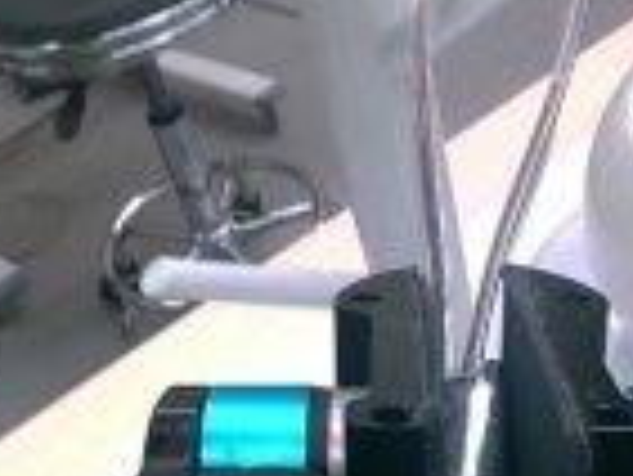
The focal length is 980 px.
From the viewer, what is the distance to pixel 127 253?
1.437 m

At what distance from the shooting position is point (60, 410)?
40.1cm

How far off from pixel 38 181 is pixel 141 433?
4.876 feet

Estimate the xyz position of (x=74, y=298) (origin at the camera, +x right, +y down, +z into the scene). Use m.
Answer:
(-0.359, 0.094, 1.472)

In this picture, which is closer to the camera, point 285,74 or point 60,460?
point 60,460

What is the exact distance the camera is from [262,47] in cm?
199.2

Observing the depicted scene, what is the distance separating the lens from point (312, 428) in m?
0.089

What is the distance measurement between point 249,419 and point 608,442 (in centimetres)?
3.3

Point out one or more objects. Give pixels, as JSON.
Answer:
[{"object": "short white peg", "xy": [244, 280]}]

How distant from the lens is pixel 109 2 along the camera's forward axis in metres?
0.990

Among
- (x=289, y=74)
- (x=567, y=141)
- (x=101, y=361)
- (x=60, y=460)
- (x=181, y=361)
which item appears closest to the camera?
(x=60, y=460)

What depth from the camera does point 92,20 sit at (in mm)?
976

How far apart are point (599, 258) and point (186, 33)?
0.782 metres

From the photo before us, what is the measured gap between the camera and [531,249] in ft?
1.329

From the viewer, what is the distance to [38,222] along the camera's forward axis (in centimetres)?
166.9

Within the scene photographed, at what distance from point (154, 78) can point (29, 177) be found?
709 millimetres

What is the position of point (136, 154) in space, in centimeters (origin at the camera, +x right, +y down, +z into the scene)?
(-31.5, -14.2, 176.8)

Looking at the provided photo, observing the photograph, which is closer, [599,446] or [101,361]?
[599,446]
